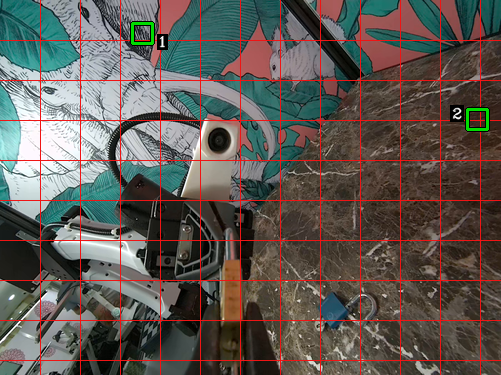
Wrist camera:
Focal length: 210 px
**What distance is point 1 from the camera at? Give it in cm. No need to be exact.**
58 cm

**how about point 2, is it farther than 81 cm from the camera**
No

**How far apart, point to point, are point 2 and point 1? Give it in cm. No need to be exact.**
75 cm

